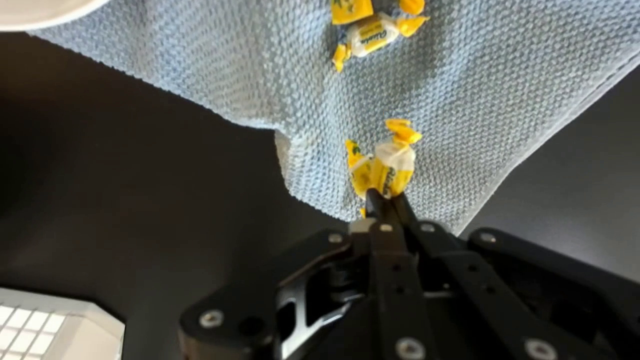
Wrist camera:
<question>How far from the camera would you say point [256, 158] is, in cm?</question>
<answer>26.0 cm or so.</answer>
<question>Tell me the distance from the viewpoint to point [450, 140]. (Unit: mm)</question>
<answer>253 mm, roughly.</answer>
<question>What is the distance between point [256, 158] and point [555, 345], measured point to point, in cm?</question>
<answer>My estimate is 21.6 cm.</answer>
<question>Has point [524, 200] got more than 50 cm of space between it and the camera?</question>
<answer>No.</answer>
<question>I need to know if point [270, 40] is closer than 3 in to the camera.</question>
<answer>No.</answer>
